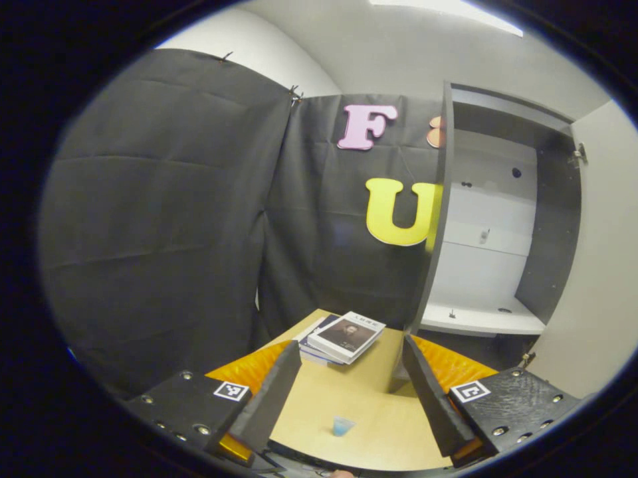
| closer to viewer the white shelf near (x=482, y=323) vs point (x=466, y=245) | The white shelf near (x=482, y=323) |
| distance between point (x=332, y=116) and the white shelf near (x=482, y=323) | 46.5 cm |
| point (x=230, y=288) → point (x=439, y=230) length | 37.0 cm |
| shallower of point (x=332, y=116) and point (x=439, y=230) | Point (x=439, y=230) |
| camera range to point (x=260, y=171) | 38.6 cm |
